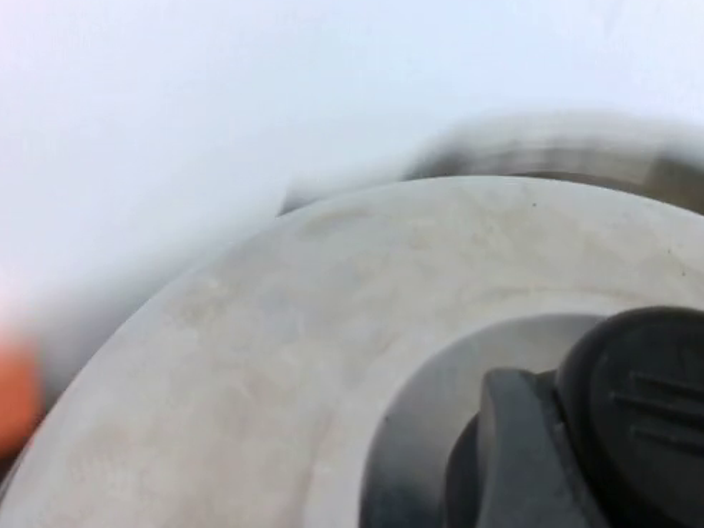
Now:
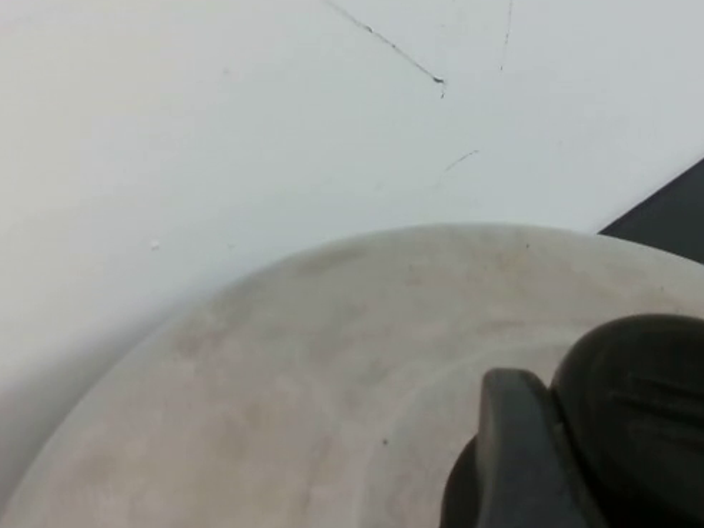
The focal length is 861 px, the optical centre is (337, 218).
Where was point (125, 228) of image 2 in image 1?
[417, 56]
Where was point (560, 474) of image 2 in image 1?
on the gripper
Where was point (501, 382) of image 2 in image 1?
on the gripper
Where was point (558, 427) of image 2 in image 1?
on the gripper
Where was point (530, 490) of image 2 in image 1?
on the gripper
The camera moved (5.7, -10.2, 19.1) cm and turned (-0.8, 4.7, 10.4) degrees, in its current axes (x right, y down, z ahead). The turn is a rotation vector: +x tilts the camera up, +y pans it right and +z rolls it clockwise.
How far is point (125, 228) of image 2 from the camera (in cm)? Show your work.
In image 1: (417, 56)
Lens distortion: small
With the camera's turn undone = (417, 56) rotated by (0.8, -4.7, -10.4) degrees = (315, 39)
Shift in x = 315 − 125 = 190 px
Pixels from centre = 315 − 337 = -22 px
Depth = (focal length × move right − pixels from centre × move ahead) ÷ shift = (861 × 5.7 − (-22) × 19.1) ÷ 190 = (4907.7 − (-420.2)) ÷ 190 = 5327.9 ÷ 190 = 28.0 cm
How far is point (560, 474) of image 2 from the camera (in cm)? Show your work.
In image 1: it moves with the camera, so can't triangulate
Estimated depth ≈ 8.4 cm
